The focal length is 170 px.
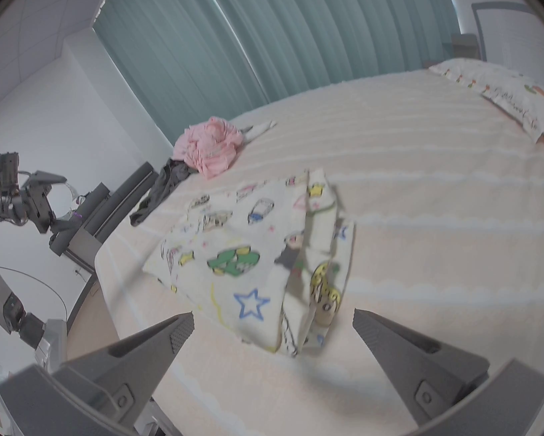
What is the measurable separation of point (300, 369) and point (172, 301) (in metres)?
0.196

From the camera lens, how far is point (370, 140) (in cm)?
28.1

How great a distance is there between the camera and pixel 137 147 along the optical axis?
6.012ft

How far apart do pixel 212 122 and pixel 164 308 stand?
0.545 metres

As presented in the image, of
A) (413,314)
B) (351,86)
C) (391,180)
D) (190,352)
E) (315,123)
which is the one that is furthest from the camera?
(351,86)

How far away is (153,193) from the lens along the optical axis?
1.895 feet

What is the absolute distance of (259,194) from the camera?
8.81 inches

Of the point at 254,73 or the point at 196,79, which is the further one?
the point at 196,79

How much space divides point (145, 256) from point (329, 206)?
0.408 m

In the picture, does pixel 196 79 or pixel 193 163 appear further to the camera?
pixel 196 79

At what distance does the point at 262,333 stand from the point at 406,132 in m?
0.385

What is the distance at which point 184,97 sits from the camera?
160.1 cm

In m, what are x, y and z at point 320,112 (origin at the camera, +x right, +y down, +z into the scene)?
(0.160, -0.350, 0.517)

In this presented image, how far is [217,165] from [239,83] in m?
1.394

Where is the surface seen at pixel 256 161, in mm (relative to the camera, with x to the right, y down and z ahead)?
(-39, -143, 424)

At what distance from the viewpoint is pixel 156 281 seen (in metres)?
0.258

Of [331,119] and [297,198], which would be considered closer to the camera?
[297,198]

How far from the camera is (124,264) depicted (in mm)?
378

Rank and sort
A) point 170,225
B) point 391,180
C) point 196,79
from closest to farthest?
point 391,180 → point 170,225 → point 196,79

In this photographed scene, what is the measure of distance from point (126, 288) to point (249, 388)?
1.167 feet

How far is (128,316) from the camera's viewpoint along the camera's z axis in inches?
8.90

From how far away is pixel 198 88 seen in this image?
148.1 cm

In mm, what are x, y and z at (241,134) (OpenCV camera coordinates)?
(-104, -285, 558)
